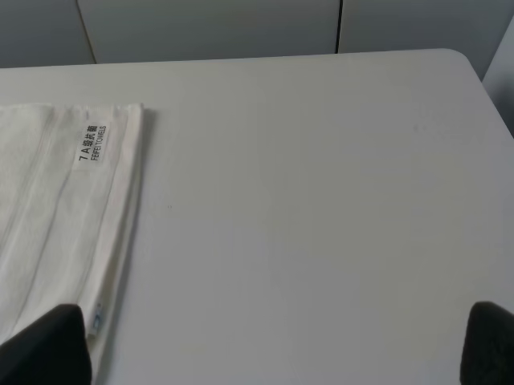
Left of the end effector or right of it, where's the towel near (56, 200)?
a. left
b. right
a
